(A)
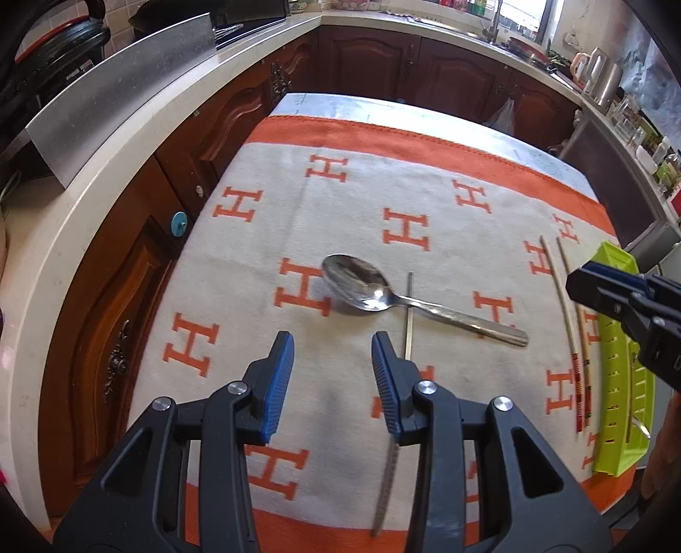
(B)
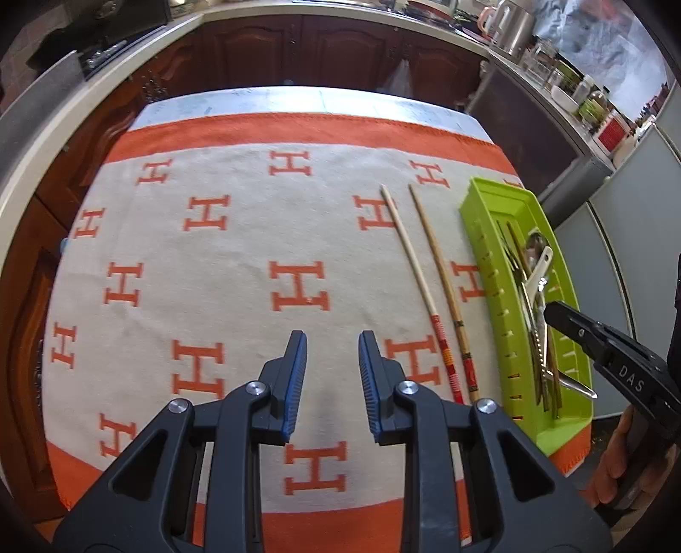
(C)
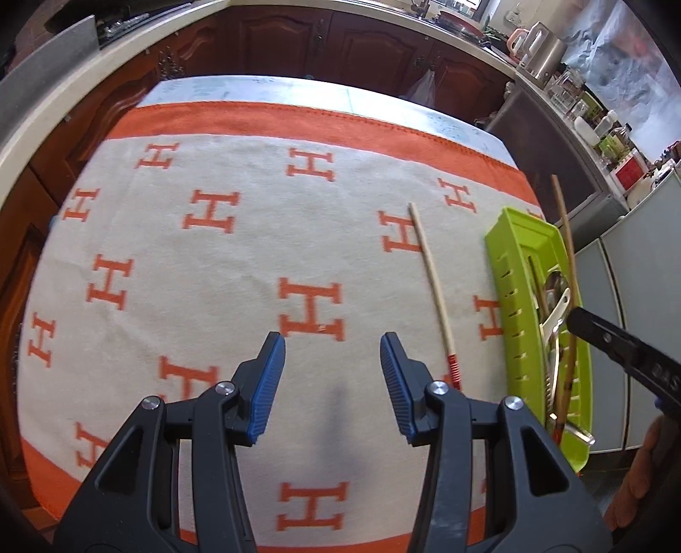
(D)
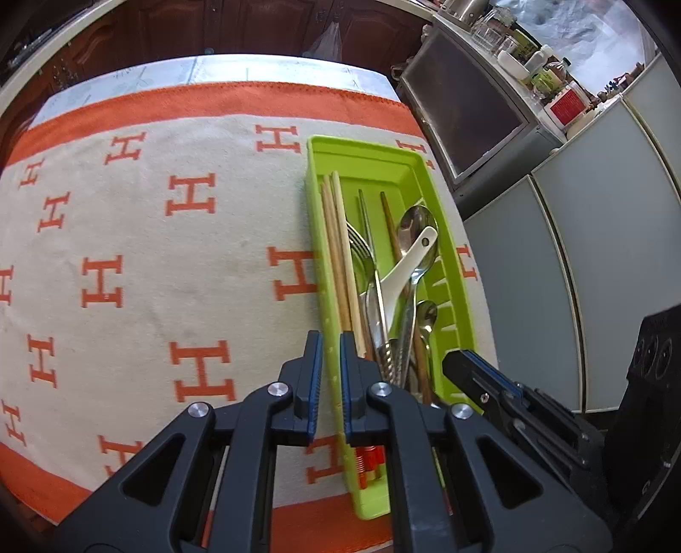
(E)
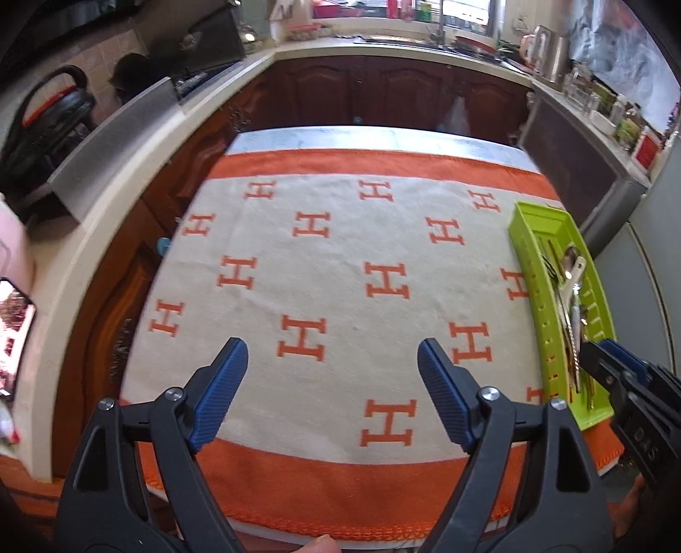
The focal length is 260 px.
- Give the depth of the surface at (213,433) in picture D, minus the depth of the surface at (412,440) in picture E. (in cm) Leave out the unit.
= -12.8
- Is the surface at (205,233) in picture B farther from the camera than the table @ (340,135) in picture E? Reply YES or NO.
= NO
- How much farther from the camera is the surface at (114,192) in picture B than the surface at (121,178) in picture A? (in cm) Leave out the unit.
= 4.6
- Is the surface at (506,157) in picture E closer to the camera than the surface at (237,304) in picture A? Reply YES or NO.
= NO
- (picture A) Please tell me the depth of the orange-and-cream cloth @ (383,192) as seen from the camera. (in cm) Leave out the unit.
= 26.6
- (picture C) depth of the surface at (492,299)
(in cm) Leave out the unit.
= 22.5
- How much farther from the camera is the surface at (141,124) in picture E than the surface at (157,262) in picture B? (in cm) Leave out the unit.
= 12.6
